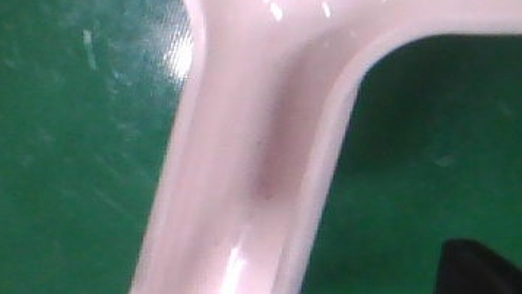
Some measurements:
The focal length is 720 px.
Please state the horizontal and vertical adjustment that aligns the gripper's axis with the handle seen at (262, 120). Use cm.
0.9 centimeters right, 2.5 centimeters up
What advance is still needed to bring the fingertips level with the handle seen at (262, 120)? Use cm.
around 1.4 centimeters
